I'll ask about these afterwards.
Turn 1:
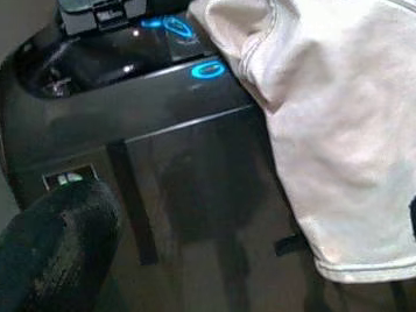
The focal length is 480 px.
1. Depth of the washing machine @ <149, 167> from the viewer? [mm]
439 millimetres
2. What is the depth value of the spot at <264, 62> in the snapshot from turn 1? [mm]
365 millimetres
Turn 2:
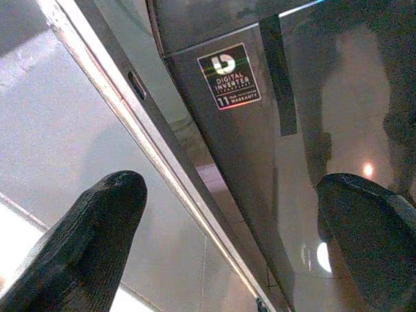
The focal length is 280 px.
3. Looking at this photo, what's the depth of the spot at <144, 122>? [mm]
290 millimetres
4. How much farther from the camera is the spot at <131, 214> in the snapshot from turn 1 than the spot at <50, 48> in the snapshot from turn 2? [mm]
246 millimetres
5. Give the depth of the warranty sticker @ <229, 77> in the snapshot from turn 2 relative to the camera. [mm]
284 millimetres
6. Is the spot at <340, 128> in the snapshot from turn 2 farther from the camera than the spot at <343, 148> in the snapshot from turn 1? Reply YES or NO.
NO
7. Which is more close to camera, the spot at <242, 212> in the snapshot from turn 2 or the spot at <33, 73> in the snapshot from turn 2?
the spot at <33, 73> in the snapshot from turn 2
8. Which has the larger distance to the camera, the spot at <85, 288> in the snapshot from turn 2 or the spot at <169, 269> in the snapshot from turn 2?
the spot at <169, 269> in the snapshot from turn 2
